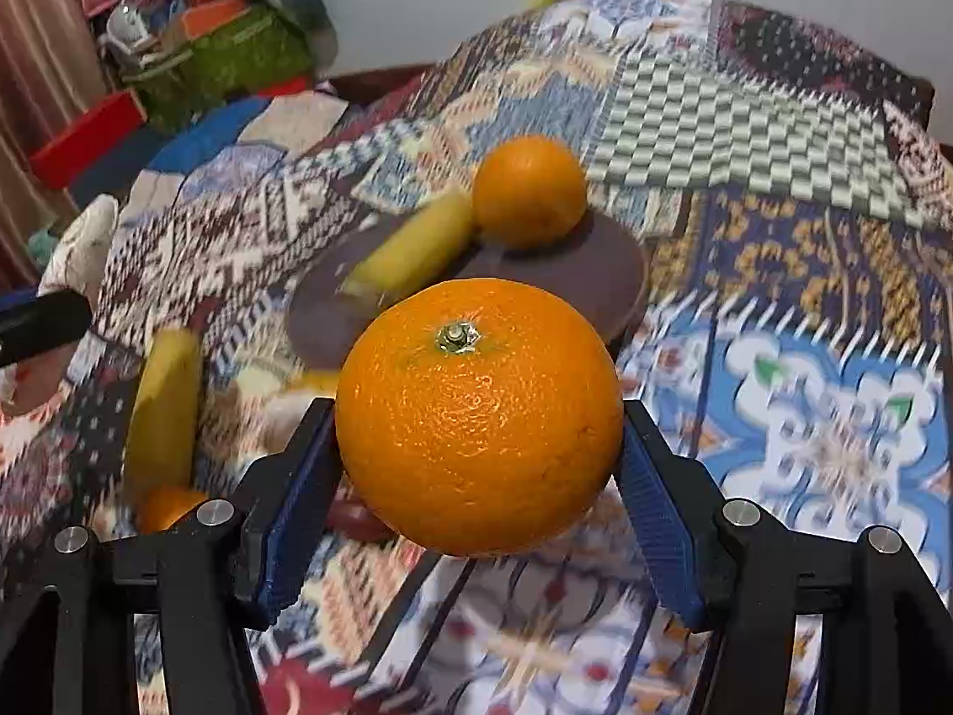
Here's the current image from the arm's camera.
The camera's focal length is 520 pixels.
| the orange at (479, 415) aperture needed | 6 cm |
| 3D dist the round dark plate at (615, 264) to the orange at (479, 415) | 19 cm |
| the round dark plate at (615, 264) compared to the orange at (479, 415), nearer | the orange |
